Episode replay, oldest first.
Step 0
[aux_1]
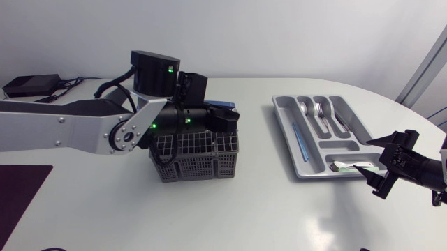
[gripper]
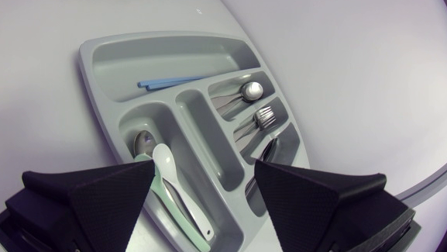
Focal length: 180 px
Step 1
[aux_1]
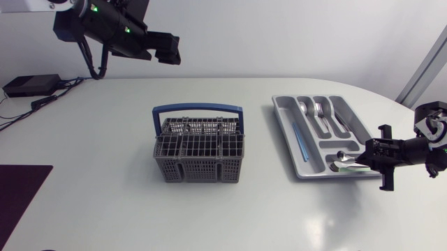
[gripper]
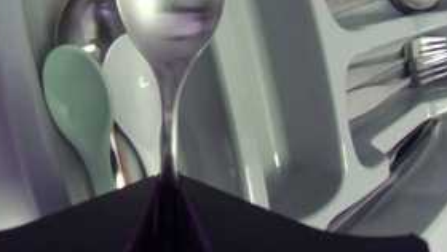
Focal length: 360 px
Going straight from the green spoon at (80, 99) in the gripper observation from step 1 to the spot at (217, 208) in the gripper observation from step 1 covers 75 mm.
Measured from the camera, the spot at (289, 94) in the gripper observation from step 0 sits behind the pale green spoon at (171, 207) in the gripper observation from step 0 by 478 mm.
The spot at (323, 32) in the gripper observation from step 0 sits 486 mm from the camera.
